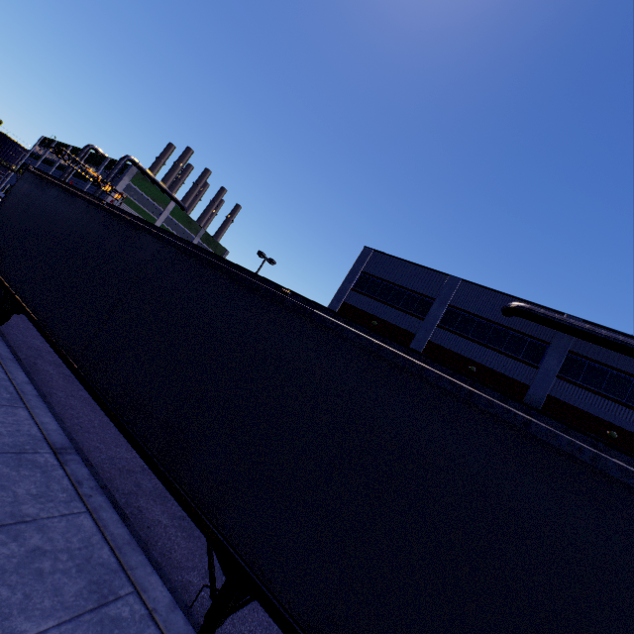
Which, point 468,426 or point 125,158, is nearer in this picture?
point 468,426

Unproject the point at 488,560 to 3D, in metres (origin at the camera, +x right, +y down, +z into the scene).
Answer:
(1.37, 1.94, 2.53)

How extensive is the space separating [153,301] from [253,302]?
1.95 metres

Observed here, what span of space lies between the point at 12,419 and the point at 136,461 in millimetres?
2150

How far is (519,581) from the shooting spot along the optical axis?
2.42 metres

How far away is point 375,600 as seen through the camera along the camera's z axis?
8.85 ft

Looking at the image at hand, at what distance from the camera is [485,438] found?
2.83 metres

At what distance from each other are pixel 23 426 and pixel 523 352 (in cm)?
2517

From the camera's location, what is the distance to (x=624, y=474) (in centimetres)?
242

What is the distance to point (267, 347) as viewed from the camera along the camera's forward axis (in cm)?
403

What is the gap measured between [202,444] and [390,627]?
2.57 meters

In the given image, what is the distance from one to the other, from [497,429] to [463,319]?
2318 cm

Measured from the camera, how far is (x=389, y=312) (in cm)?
2620

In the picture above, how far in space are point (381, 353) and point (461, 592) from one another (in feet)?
6.80

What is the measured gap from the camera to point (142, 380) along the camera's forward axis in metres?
4.61

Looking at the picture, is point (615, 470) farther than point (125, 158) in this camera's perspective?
No

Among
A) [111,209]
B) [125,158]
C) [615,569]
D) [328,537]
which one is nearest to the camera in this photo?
[615,569]

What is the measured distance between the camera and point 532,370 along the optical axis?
21031 millimetres

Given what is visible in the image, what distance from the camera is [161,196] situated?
54.6 metres

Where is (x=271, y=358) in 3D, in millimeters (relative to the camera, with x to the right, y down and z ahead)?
(-562, 513, 3953)

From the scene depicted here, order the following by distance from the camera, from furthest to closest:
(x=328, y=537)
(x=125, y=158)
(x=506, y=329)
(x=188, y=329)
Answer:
1. (x=125, y=158)
2. (x=506, y=329)
3. (x=188, y=329)
4. (x=328, y=537)

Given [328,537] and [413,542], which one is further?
[328,537]

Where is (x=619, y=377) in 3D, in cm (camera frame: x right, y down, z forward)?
(1848, 372, 1936)
